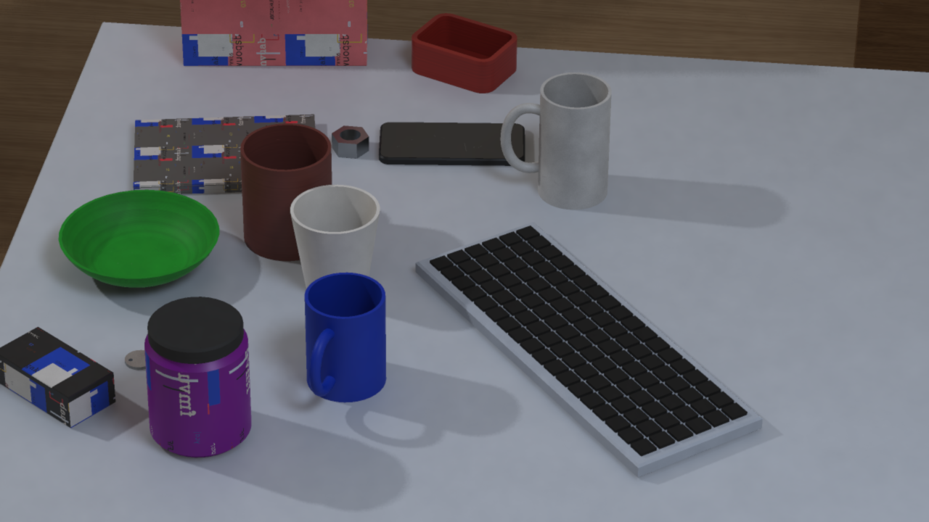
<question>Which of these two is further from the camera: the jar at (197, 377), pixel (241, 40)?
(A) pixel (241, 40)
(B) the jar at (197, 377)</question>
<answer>A</answer>
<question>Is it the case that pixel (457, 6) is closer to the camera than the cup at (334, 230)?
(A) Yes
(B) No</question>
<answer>B</answer>
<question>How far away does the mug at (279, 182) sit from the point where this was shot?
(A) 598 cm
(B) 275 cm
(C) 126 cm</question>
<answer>B</answer>
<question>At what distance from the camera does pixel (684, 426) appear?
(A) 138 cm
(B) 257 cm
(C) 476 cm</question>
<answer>B</answer>
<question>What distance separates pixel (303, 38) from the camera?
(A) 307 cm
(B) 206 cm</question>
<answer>A</answer>
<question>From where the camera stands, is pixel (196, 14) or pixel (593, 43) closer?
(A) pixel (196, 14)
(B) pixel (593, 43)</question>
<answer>A</answer>
